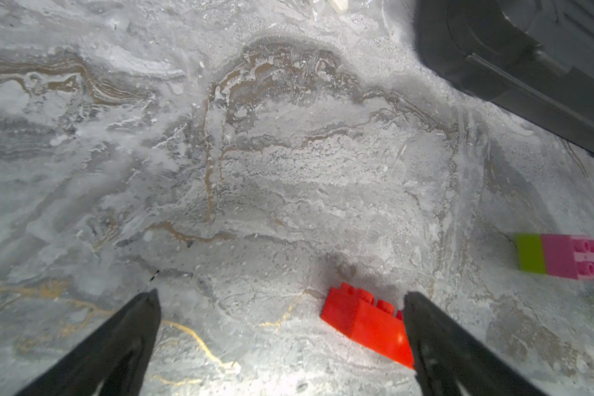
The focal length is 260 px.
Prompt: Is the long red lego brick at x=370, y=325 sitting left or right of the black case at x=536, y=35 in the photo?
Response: left

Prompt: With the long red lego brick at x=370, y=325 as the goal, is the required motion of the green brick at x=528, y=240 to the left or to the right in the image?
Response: left

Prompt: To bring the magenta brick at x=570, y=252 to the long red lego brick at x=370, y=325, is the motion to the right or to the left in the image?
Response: left

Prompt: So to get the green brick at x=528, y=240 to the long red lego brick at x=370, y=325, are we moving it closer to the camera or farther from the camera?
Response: closer

